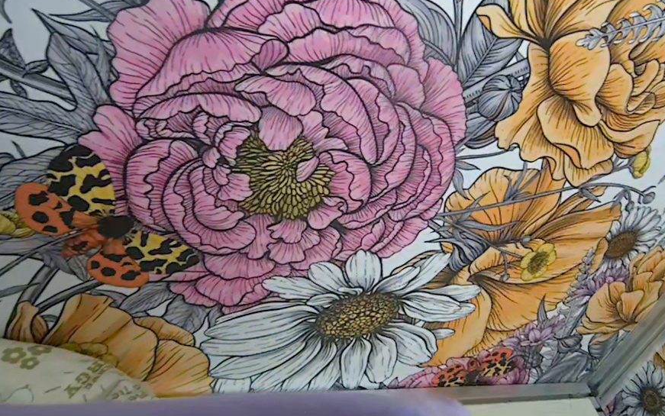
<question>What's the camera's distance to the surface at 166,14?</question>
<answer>411 mm from the camera.</answer>
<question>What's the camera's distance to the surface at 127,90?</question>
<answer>441 mm from the camera.</answer>
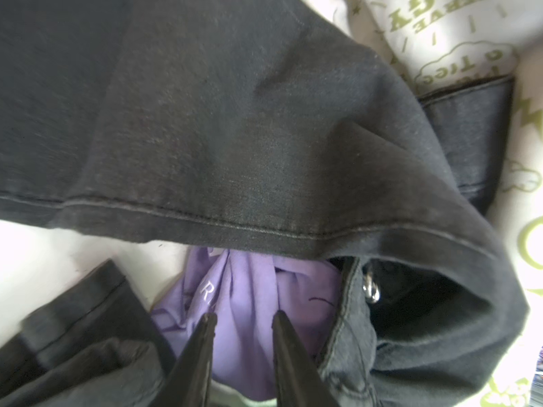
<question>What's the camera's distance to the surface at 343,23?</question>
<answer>178 mm from the camera.</answer>
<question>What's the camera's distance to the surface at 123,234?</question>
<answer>81 mm from the camera.</answer>
